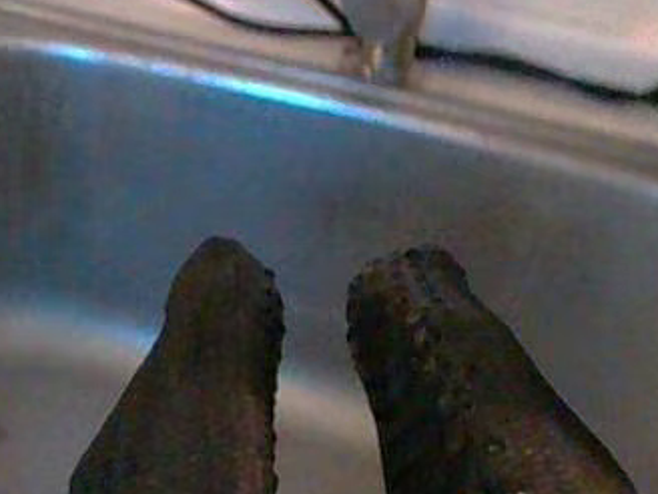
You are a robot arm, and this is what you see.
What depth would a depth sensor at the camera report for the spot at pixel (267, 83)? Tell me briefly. 38.6 centimeters or so.
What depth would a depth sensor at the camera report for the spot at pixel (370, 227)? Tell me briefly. 40.3 centimeters or so.
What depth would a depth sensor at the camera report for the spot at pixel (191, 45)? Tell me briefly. 40.0 centimeters or so.
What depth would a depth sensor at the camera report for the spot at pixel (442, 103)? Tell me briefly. 40.2 centimeters or so.
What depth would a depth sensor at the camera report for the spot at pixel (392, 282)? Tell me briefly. 9.3 centimeters or so.
